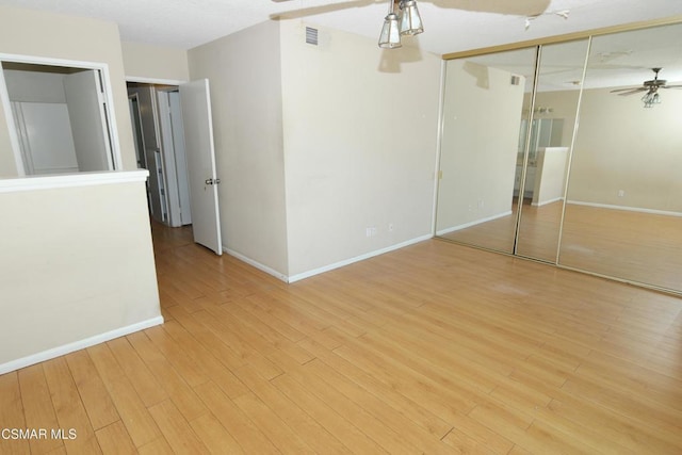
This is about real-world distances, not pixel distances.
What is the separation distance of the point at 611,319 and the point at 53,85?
7.57m

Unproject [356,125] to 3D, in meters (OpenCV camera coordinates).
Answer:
(0.18, -1.19, 4.04)

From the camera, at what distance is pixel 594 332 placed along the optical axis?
2.87 meters

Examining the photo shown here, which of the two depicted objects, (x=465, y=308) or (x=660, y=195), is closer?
(x=465, y=308)

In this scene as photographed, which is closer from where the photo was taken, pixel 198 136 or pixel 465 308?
pixel 465 308

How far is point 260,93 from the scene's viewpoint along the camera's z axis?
3594 mm

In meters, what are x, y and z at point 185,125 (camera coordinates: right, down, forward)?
(-2.13, -1.40, 4.75)

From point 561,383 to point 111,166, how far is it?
4.60 meters

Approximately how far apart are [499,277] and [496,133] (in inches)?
111

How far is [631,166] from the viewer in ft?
15.9

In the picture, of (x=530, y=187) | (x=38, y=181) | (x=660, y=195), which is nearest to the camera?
(x=38, y=181)

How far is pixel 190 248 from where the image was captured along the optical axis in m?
4.98

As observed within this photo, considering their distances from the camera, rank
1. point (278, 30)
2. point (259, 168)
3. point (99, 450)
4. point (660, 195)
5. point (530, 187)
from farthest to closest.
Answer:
point (530, 187), point (660, 195), point (259, 168), point (278, 30), point (99, 450)

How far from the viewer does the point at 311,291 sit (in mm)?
3625

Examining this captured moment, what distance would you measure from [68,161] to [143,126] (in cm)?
134

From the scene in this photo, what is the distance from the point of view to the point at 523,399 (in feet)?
7.00

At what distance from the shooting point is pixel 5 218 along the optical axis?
7.27 feet

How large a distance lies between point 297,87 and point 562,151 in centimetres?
409

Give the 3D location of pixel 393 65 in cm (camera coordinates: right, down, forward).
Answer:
(66, -201, 430)

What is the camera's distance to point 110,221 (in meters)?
2.61

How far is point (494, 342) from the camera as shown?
2740mm

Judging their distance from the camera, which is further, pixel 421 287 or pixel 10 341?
pixel 421 287

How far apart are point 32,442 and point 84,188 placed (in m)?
1.57
